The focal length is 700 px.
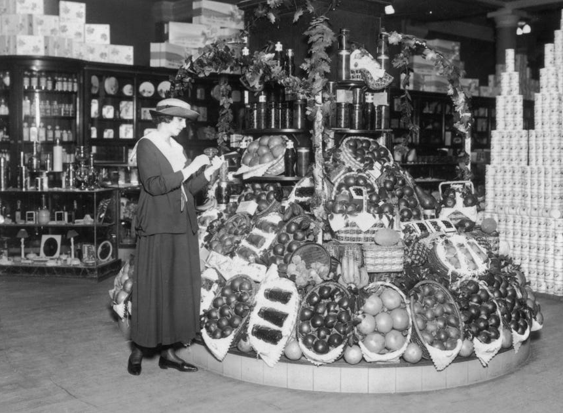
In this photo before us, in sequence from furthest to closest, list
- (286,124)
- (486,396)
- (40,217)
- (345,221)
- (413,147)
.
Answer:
(413,147) > (40,217) > (286,124) > (345,221) > (486,396)

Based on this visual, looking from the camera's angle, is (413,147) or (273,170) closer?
(273,170)

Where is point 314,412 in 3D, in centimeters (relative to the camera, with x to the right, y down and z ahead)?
(19, 119, 408)

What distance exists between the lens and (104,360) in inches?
204

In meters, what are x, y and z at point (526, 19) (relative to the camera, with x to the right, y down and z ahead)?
(5.03, -3.83, 14.42)

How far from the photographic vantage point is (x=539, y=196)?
7.69 metres

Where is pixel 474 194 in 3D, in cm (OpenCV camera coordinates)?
(176, -11, 641)

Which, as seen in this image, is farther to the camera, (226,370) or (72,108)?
(72,108)

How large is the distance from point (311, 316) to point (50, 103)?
6.36m

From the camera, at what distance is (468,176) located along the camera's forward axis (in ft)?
22.7

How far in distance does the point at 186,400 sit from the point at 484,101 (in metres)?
11.5

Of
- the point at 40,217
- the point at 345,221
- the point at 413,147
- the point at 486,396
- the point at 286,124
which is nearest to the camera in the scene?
the point at 486,396

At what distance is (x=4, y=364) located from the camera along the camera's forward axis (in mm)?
5079

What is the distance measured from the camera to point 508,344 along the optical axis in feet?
15.6

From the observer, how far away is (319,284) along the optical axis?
460 cm

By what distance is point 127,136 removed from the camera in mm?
10478

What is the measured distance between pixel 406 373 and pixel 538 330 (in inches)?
68.9

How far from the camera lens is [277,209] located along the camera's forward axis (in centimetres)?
568

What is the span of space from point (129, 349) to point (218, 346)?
3.70 ft

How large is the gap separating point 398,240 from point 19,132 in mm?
6137

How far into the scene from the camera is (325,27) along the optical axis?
5356 millimetres

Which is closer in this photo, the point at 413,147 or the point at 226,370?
the point at 226,370

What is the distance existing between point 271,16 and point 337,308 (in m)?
3.12
